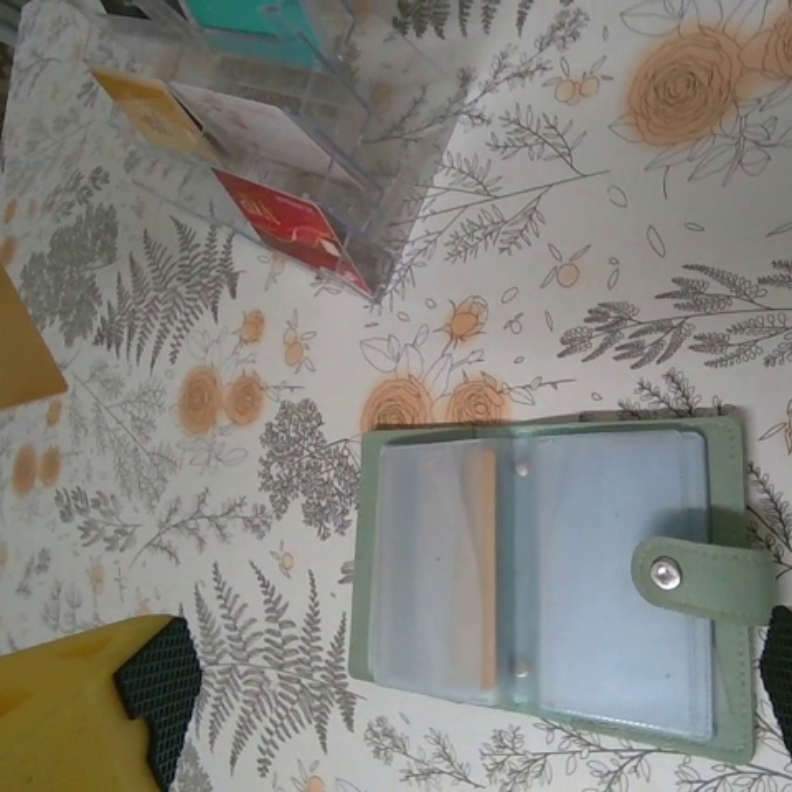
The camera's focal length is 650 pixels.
Would the gripper be moving away from the card holder near (599, 535) if it shifted to the right? Format: JSON
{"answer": false}
To bring the tan-orange card to the card holder near (599, 535), should the robot move it toward the left or the right side of the image? Format: JSON
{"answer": "right"}
If we drive the gripper forward 20 cm, do the fingertips go past the point where they'd be even with the tan-orange card? Format: JSON
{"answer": true}
